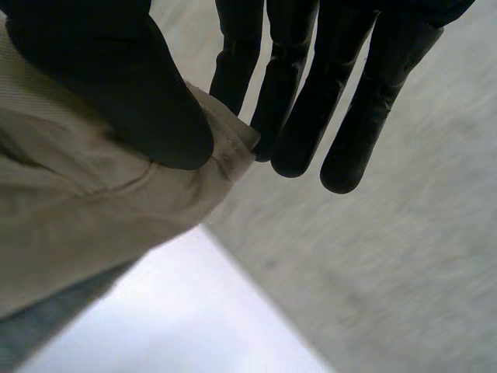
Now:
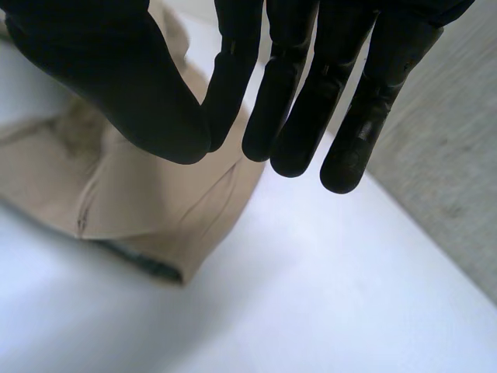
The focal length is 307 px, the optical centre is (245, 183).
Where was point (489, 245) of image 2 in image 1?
[286, 298]
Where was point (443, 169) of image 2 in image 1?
[252, 238]
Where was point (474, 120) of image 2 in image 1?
[268, 201]
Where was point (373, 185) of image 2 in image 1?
[203, 253]
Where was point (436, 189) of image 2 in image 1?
[250, 255]
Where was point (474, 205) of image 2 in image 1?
[274, 267]
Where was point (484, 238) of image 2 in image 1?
[282, 293]
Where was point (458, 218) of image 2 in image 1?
[265, 278]
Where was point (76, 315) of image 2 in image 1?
out of view
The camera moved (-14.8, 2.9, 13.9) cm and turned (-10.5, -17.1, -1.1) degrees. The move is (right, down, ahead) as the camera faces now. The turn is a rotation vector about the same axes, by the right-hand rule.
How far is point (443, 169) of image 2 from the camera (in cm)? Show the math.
In image 1: (252, 238)
Lens distortion: small
Corrected for the turn = (252, 238) rotated by (10.5, 17.1, 1.1) degrees = (346, 183)
Disparity in x = 346 - 443 = -97 px
Pixels from centre = 346 - 245 = 101 px
Depth = (focal length · move right - pixels from centre · move ahead) / disparity = (307 · (-14.8) - 101 · 13.9) / (-97) = (-4543.6 - 1403.9) / (-97) = -5947.5 / (-97) = 61.3 cm
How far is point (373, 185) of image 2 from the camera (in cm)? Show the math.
In image 1: (203, 253)
Lens distortion: small
Corrected for the turn = (203, 253) rotated by (10.5, 17.1, 1.1) degrees = (295, 195)
Disparity in x = 295 - 373 = -78 px
Pixels from centre = 295 - 245 = 50 px
Depth = (focal length · move right - pixels from centre · move ahead) / disparity = (307 · (-14.8) - 50 · 13.9) / (-78) = (-4543.6 - 695) / (-78) = -5238.6 / (-78) = 67.2 cm
